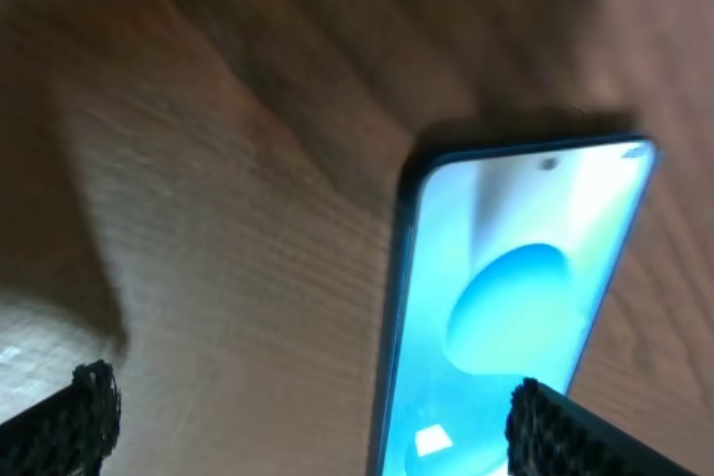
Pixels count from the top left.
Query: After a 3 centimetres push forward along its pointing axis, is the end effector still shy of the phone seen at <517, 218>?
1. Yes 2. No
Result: 1
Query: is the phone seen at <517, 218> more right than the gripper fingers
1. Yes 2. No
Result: 1
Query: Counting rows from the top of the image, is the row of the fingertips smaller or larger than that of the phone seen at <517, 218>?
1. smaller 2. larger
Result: 2
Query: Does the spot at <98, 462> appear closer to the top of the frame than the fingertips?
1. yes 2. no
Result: 2
